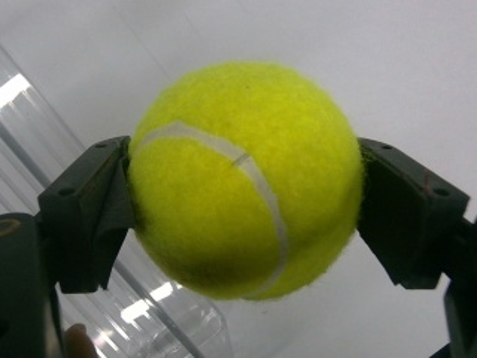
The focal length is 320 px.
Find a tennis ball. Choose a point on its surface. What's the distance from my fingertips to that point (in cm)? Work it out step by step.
Where the fingertips would meet: pixel (238, 165), depth ≈ 10.8 cm
Tennis ball: pixel (246, 179), depth ≈ 6.0 cm
Forward = object depth - fingertip depth = 6.0 - 10.8 = -4.8 cm
Right of the fingertips ≈ 0.0 cm
Down from the fingertips ≈ 0.5 cm
Total distance = sqrt(forward^2 + right^2 + down^2) = sqrt((-4.8)^2 + 0.0^2 + 0.5^2) = 4.8 cm
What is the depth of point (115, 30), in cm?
18.4
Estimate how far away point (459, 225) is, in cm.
6.4
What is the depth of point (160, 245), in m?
0.071
